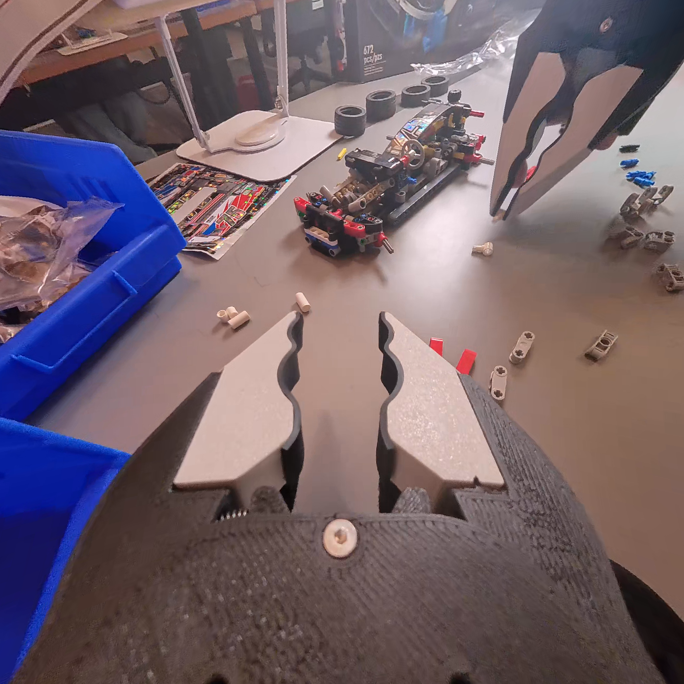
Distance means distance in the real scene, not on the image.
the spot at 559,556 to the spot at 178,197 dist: 0.452 m
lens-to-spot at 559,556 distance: 0.052 m
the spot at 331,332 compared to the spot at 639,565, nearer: The spot at 639,565
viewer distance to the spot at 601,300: 0.205 m
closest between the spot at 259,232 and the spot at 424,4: The spot at 259,232
